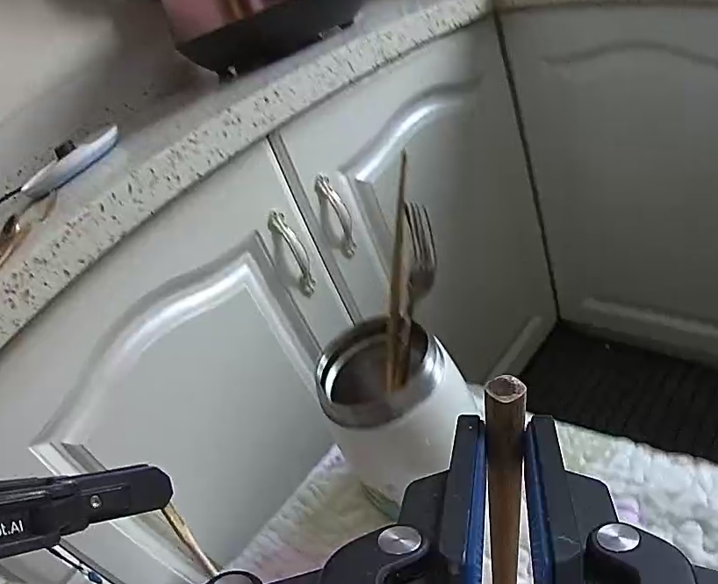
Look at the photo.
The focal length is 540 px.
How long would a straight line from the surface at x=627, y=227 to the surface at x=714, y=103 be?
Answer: 293 millimetres
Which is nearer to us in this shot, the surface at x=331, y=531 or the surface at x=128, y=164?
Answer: The surface at x=331, y=531
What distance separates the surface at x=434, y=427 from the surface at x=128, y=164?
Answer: 383 millimetres
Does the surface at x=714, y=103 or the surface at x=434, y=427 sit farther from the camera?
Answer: The surface at x=714, y=103
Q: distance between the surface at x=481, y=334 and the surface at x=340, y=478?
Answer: 539 millimetres
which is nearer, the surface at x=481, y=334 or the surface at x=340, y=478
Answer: The surface at x=340, y=478
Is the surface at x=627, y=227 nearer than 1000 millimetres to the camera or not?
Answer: Yes
